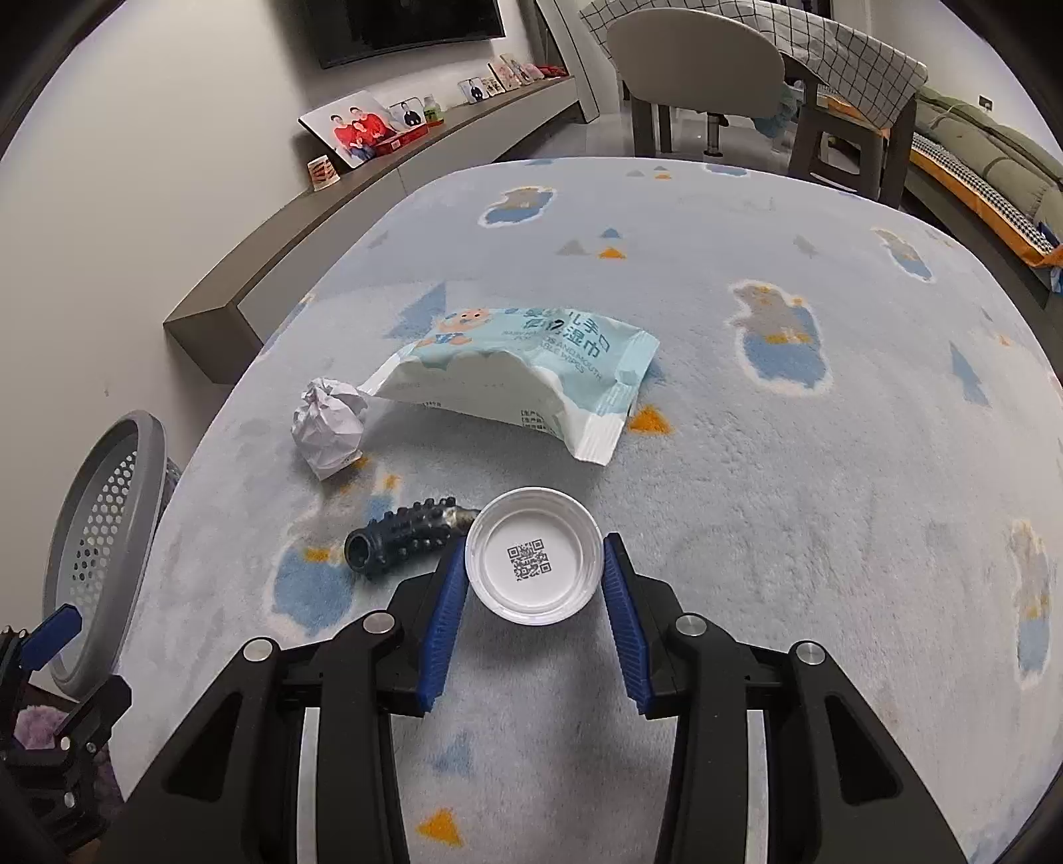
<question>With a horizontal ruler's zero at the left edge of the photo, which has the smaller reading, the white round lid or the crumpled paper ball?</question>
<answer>The crumpled paper ball</answer>
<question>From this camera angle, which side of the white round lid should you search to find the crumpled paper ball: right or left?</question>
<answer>Left</answer>
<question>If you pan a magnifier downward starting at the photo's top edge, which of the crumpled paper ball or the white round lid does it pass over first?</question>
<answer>The crumpled paper ball</answer>
